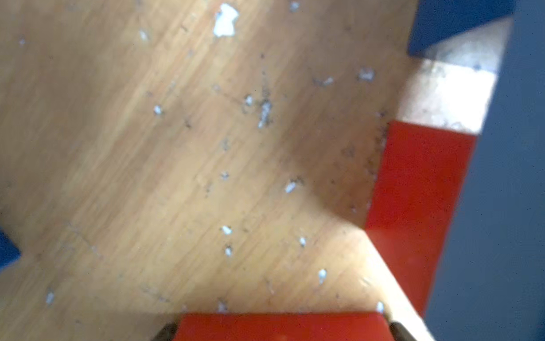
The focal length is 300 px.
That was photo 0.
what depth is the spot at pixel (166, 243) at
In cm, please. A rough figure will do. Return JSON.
{"value_cm": 9}
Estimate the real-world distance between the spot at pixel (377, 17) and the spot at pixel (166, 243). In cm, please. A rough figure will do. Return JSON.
{"value_cm": 8}
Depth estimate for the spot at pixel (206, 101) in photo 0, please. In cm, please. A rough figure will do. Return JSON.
{"value_cm": 8}
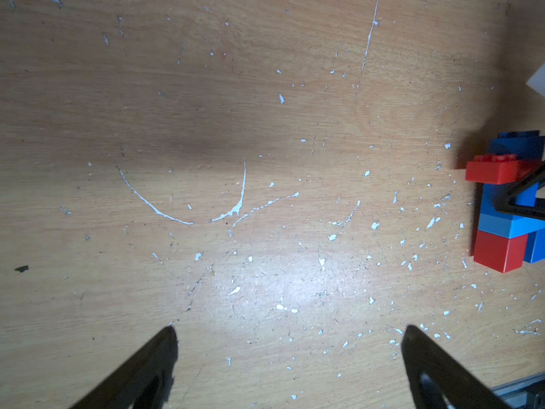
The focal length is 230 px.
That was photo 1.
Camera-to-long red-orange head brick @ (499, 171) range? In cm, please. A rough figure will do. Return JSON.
{"value_cm": 21}
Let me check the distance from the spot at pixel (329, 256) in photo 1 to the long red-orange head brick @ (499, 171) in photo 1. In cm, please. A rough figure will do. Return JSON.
{"value_cm": 18}
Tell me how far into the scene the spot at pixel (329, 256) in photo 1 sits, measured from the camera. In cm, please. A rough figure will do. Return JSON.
{"value_cm": 24}
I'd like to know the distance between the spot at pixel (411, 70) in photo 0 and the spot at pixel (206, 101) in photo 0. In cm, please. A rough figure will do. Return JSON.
{"value_cm": 6}
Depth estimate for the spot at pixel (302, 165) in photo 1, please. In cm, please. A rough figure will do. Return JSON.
{"value_cm": 22}
